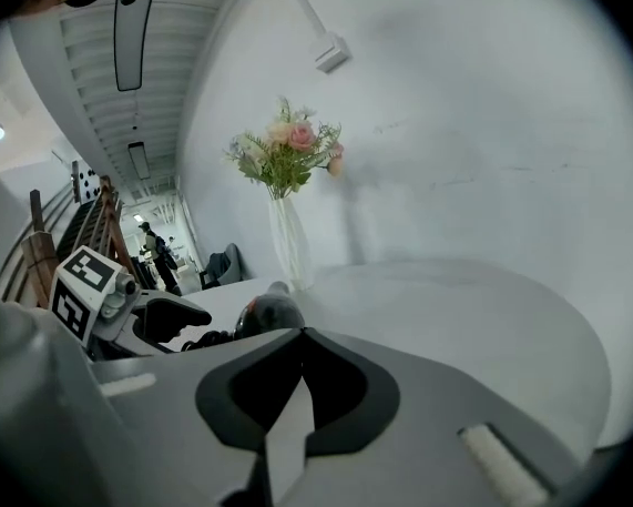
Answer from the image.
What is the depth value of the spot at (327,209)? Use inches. Approximately 20.4 inches.
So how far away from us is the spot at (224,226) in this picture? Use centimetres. 127.8 centimetres from the camera.
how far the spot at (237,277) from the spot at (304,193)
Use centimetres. Around 89.3 centimetres, point to point.
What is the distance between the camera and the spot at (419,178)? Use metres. Around 0.319 metres.
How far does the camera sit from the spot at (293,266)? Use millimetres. I'd estimate 355 millimetres.
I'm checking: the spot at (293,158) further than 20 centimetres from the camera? yes
